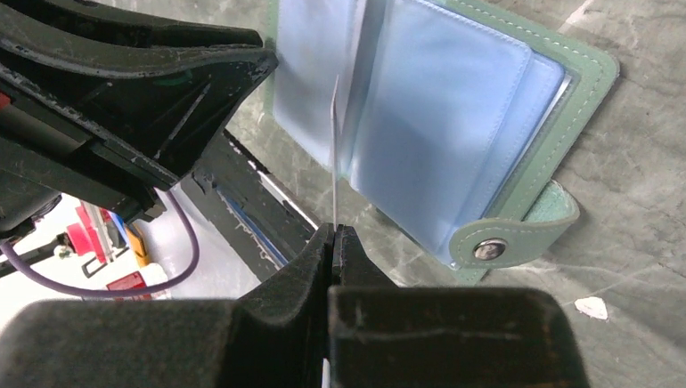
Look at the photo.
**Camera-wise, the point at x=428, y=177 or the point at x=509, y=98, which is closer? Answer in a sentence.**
Checking the point at x=428, y=177 against the point at x=509, y=98, the one with less depth is the point at x=509, y=98.

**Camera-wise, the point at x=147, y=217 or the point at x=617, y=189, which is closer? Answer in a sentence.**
Checking the point at x=147, y=217 against the point at x=617, y=189, the one with less depth is the point at x=617, y=189.

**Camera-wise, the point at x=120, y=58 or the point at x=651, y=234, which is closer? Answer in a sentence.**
Checking the point at x=120, y=58 against the point at x=651, y=234, the one with less depth is the point at x=651, y=234.

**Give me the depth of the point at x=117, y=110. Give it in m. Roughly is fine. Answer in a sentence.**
By my estimate, the point at x=117, y=110 is 0.16 meters from the camera.

